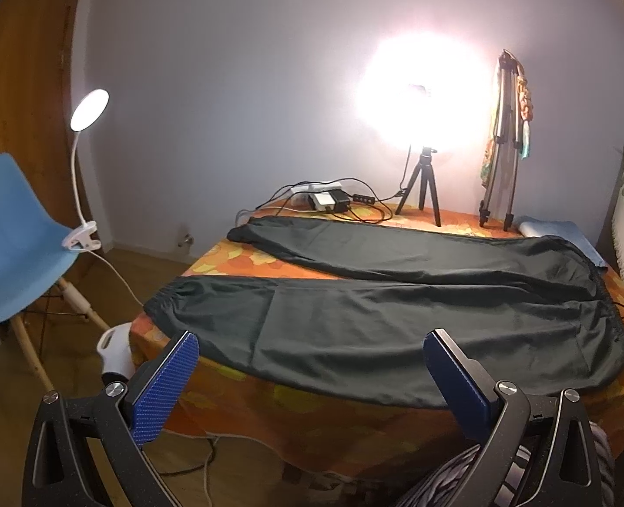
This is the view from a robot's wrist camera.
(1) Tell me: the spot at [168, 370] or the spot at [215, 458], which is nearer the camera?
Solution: The spot at [168, 370].
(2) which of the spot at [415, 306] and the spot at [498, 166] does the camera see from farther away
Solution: The spot at [498, 166].
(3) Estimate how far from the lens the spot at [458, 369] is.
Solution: 3.0 in.
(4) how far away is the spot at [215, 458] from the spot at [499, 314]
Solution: 26.3 in.
